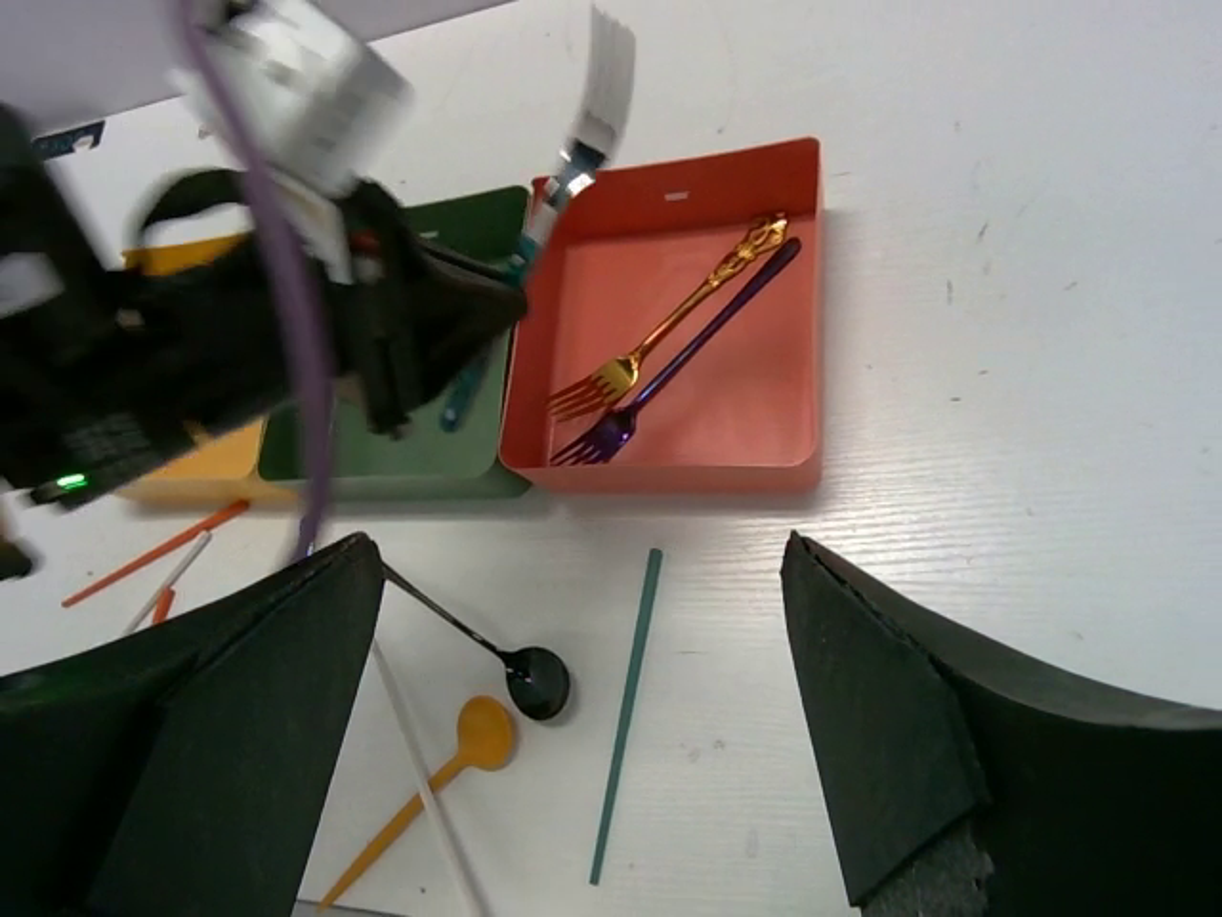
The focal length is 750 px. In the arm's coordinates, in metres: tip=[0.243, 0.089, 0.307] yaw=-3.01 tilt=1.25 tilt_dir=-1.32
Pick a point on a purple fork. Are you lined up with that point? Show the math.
Purple fork: pixel (711, 329)
Where the gripper would land, going straight down: (776, 672)
Offset right in the image ≈ -0.026 m
Offset up in the image ≈ 0.214 m
Image right, in the arm's axes = (cos(yaw), sin(yaw)) = (cos(-3.01), sin(-3.01)) = (-0.991, -0.131)
Image up, in the arm's axes = (-sin(yaw), cos(yaw)) = (0.131, -0.991)
Move = offset right · image right + offset up · image up = -0.026 · (-0.991, -0.131) + 0.214 · (0.131, -0.991) = (0.054, -0.209) m
Target = tip + move = (0.243, 0.089) + (0.054, -0.209) = (0.297, -0.120) m
Length of the move = √(0.054² + (-0.209)²) = 0.216 m
Lined up (within 0.02 m)? 0.216 ≥ 0.02, so no
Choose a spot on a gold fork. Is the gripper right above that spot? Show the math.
Gold fork: pixel (621, 371)
Where the gripper would land, going straight down: (776, 672)
Offset right in the image ≈ -0.086 m
Offset up in the image ≈ 0.193 m
Image right, in the arm's axes = (cos(yaw), sin(yaw)) = (cos(-3.01), sin(-3.01)) = (-0.991, -0.131)
Image up, in the arm's axes = (-sin(yaw), cos(yaw)) = (0.131, -0.991)
Move = offset right · image right + offset up · image up = -0.086 · (-0.991, -0.131) + 0.193 · (0.131, -0.991) = (0.111, -0.180) m
Target = tip + move = (0.243, 0.089) + (0.111, -0.180) = (0.354, -0.091) m
Length of the move = √(0.111² + (-0.180)²) = 0.211 m
Lined up (within 0.02 m)? 0.211 ≥ 0.02, so no
